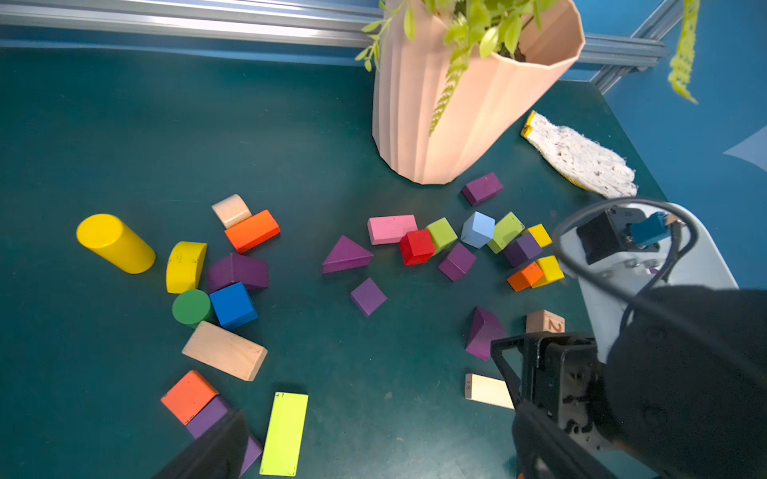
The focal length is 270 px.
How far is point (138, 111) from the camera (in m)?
0.32
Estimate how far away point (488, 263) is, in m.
0.36
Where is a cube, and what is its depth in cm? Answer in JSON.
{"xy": [233, 305], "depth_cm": 24.4}
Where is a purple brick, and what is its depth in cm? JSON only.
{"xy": [456, 265], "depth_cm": 31.7}
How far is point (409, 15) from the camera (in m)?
0.21
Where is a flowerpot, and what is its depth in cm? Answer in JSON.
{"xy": [501, 85], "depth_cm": 22.7}
